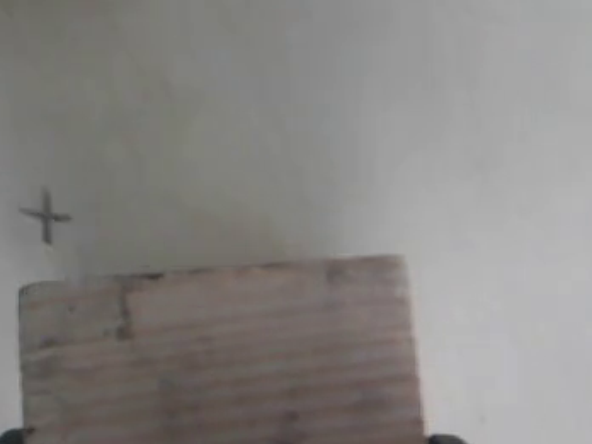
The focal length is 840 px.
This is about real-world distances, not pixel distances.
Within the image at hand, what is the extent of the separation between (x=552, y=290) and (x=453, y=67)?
0.153 feet

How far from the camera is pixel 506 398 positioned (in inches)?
6.26

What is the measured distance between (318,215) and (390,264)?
0.05m

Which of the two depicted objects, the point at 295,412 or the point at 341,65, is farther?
the point at 341,65

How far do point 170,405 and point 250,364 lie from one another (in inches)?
0.43

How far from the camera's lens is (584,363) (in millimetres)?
162

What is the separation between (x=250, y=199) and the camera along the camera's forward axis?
0.521 ft

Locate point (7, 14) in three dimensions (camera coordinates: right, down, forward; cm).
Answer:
(-5.5, -4.0, 15.9)

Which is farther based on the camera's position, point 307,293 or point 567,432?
point 567,432

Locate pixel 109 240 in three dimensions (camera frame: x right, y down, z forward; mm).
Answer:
(-35, 3, 155)

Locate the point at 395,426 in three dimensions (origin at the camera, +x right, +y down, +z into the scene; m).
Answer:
(0.012, 0.025, 0.103)

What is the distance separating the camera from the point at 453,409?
157mm

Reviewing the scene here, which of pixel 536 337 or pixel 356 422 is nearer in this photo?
pixel 356 422

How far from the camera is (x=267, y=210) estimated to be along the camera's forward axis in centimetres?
15.9

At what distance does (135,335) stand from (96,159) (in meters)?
0.07

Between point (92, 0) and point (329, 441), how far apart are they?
10.1cm

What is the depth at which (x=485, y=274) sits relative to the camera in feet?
0.53

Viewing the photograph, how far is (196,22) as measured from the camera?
0.16 meters

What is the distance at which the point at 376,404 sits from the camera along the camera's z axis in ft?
0.34

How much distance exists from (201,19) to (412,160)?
0.05 meters

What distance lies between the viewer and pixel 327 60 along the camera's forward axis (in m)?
0.16
